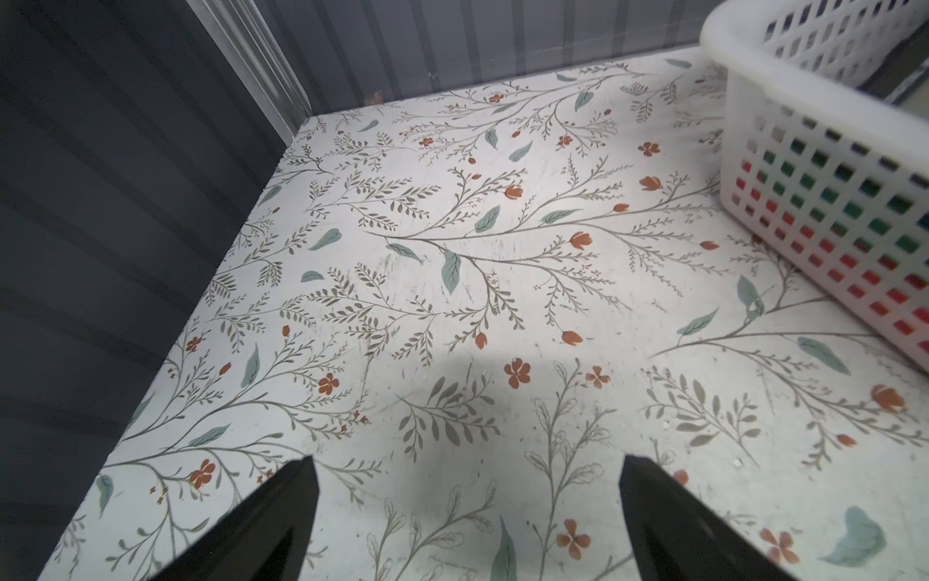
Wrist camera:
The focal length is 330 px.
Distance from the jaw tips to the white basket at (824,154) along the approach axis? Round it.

Still 9 centimetres.

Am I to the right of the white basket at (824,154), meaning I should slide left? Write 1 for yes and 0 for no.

0

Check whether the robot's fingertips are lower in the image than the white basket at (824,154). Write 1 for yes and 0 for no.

1.

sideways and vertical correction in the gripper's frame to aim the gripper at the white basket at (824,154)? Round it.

Move 15 centimetres right and 7 centimetres up.

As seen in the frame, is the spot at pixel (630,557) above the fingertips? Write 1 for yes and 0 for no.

0.

